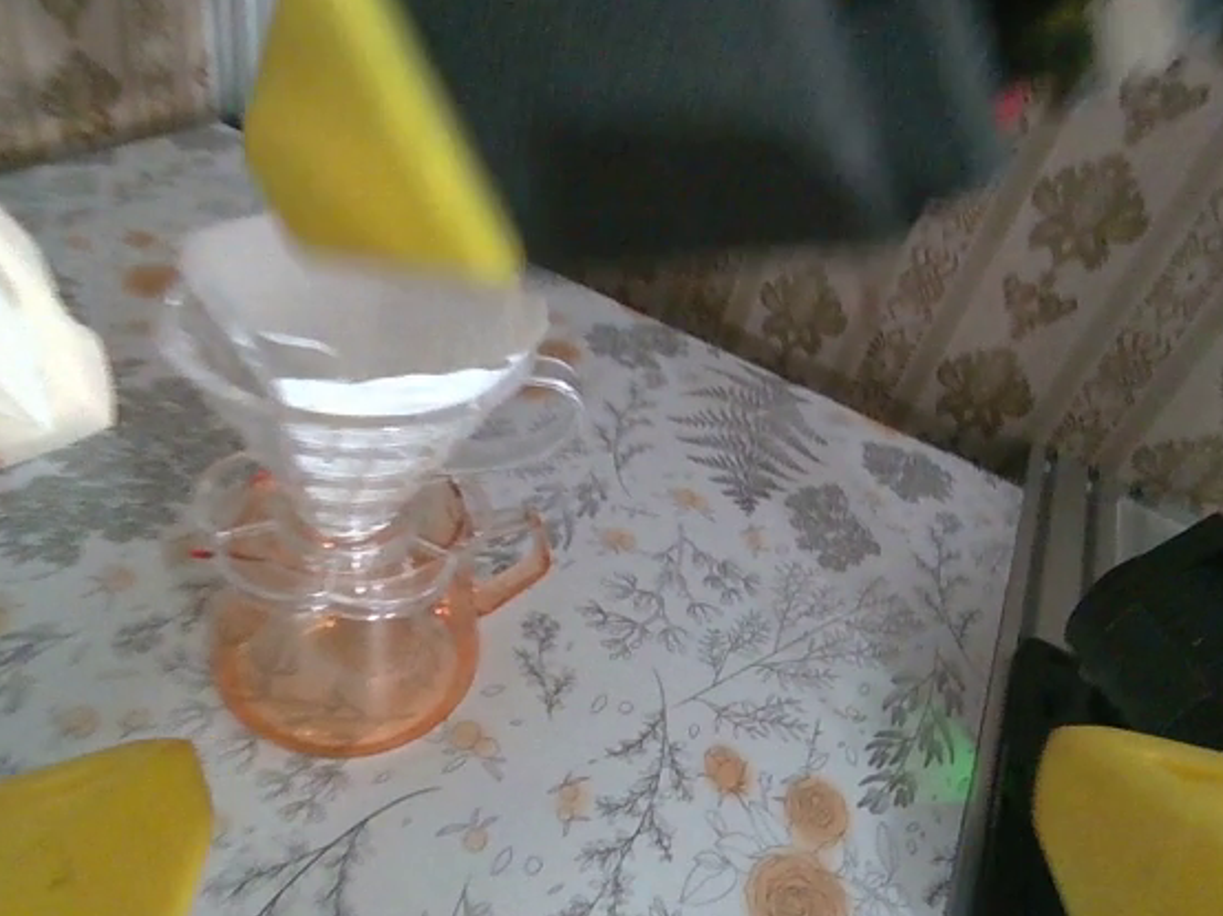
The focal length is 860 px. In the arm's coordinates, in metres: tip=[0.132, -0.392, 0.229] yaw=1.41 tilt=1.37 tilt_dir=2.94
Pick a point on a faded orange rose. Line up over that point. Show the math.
Faded orange rose: at (798, 899)
Spot straight below the gripper: below the picture
Gap right in the picture ≈ 0.117 m
Gap up in the picture ≈ 0.100 m
Picture right, in the arm's axes = (cos(yaw), sin(yaw)) = (cos(1.41), sin(1.41)) = (0.160, 0.987)
Picture up, in the arm's axes = (-sin(yaw), cos(yaw)) = (-0.987, 0.160)
Move = gap right · picture right + gap up · picture up = 0.117 · (0.160, 0.987) + 0.100 · (-0.987, 0.160) = (-0.080, 0.131) m
Target = tip + move = (0.132, -0.392) + (-0.080, 0.131) = (0.052, -0.261) m
Length of the move = √((-0.080)² + 0.131²) = 0.153 m
Lined up to begin with (within 0.02 m)? 0.153 ≥ 0.02, so no
